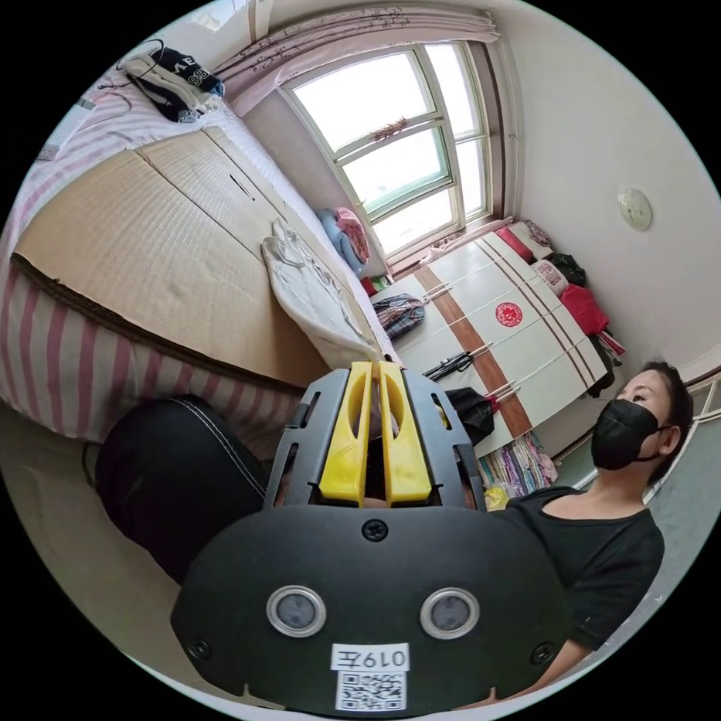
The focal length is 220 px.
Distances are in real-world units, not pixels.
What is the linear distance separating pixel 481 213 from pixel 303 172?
4.66 m

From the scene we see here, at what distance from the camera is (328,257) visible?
5.988 ft

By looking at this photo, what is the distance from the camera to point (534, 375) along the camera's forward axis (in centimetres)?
291.6

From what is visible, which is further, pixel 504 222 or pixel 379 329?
pixel 504 222

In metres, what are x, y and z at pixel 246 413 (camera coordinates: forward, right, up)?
(0.426, -0.249, -0.115)

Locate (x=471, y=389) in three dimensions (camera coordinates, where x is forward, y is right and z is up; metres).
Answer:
(3.241, 1.818, -0.466)

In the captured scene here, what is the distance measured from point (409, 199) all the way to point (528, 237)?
293.2 centimetres

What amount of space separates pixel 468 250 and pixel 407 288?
1.69 metres

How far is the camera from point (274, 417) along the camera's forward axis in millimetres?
503

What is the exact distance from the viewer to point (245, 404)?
41.3 cm

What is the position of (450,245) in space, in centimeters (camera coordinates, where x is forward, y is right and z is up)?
(447.4, 213.9, 275.3)

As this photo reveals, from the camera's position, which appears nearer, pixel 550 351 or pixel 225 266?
pixel 225 266

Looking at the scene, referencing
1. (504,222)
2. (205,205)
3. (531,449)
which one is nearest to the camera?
(205,205)

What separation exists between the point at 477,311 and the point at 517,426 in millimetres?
2174

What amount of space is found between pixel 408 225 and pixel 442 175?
4.718ft

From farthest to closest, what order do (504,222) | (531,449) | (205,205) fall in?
(504,222) → (531,449) → (205,205)

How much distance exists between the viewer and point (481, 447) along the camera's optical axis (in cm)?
298.6

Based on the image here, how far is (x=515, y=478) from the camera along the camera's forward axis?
267.2 centimetres

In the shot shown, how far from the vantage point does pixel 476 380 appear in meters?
3.33

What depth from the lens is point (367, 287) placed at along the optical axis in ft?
15.43

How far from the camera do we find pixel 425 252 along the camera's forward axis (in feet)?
15.88

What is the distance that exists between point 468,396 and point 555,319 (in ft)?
7.43
